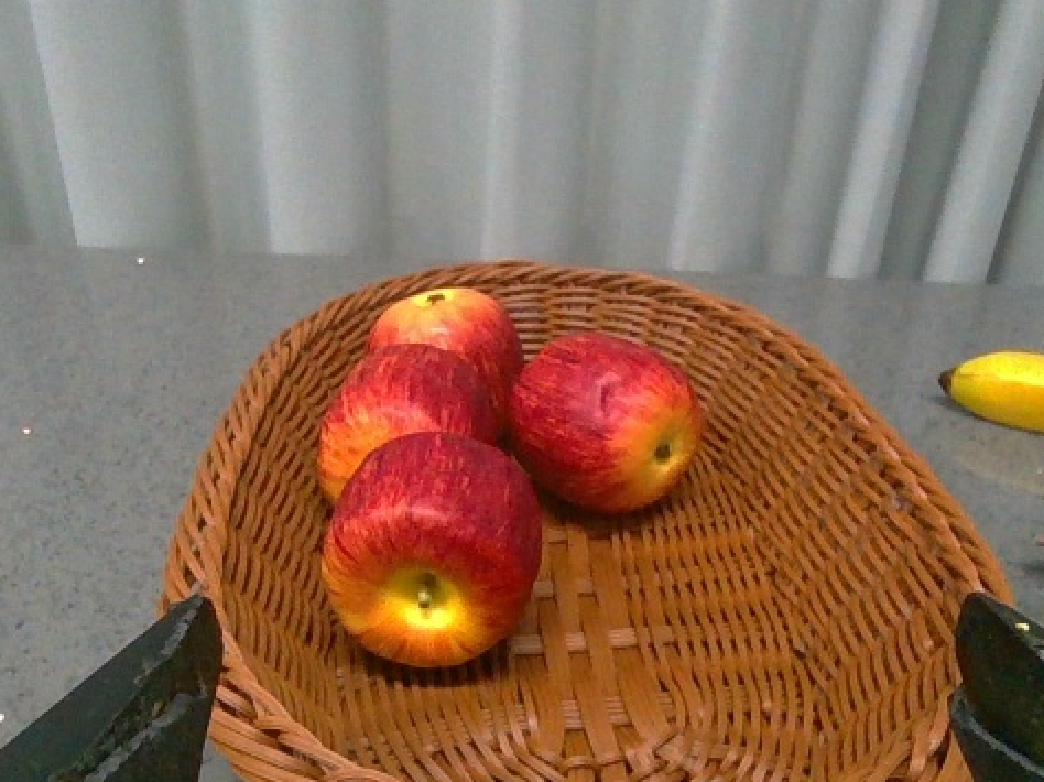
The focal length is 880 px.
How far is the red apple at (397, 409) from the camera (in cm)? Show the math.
True span ≈ 6.3 cm
Edges: (320, 438), (481, 379)
Span in pixels = √((481 − 320)² + (438 − 379)²) = 171 px
Distance = focal length × true span / span in pixels = 880 × 6.3 / 171 = 32.4 cm
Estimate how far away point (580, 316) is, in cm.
44.7
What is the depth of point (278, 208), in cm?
64.6
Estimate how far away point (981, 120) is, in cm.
60.5
